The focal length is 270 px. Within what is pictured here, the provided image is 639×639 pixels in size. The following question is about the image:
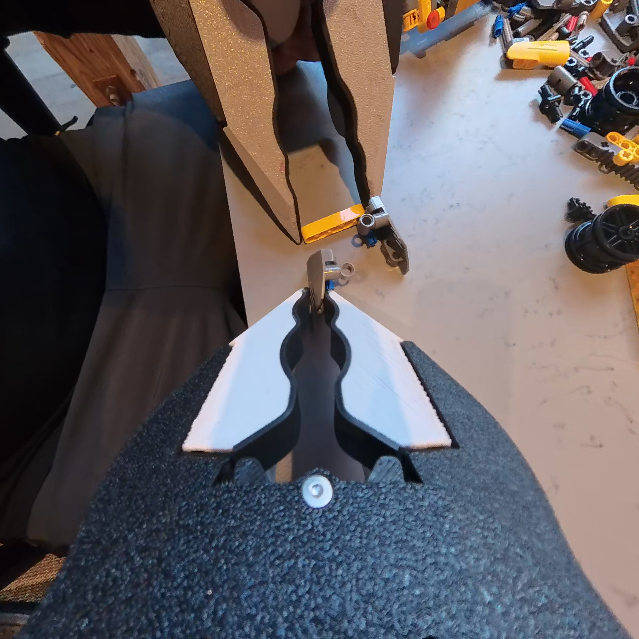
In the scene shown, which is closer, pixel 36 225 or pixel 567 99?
pixel 567 99

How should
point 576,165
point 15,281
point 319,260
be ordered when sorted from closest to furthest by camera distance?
point 319,260 → point 576,165 → point 15,281

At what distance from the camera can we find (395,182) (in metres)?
0.169

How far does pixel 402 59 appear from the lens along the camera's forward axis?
188 mm

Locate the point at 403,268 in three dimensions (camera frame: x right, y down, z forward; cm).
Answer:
(4.8, -2.9, 15.2)

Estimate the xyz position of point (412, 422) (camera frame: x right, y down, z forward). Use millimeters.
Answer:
(24, 27, 69)

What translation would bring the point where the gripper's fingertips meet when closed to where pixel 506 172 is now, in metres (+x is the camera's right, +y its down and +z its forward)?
(0.116, -0.077, 0.013)

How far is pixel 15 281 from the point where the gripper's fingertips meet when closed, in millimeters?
219

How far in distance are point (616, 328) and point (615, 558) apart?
0.109 meters

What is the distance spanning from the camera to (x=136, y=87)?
0.861 m

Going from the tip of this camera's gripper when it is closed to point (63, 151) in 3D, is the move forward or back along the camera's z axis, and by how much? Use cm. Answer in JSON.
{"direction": "forward", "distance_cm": 12.9}

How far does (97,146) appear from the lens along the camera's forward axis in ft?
0.910

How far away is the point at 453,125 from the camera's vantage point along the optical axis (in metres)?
0.175

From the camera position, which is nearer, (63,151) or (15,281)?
(15,281)

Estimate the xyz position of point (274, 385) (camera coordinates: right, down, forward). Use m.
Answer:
(-0.013, 0.020, 0.079)

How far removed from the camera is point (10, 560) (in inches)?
10.49

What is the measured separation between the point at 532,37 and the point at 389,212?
160mm

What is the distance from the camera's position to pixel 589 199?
159 mm

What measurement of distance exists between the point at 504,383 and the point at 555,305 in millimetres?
53

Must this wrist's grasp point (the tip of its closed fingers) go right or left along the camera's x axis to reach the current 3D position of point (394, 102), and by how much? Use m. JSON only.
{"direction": "right", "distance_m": 0.051}

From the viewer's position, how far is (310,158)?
0.176 m

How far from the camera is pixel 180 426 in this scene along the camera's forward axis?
68 mm

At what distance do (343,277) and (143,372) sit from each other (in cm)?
19.6

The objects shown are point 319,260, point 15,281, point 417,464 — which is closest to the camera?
point 417,464

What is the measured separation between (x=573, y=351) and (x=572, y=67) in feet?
0.609

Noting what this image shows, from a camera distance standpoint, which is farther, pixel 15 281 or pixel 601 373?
pixel 15 281
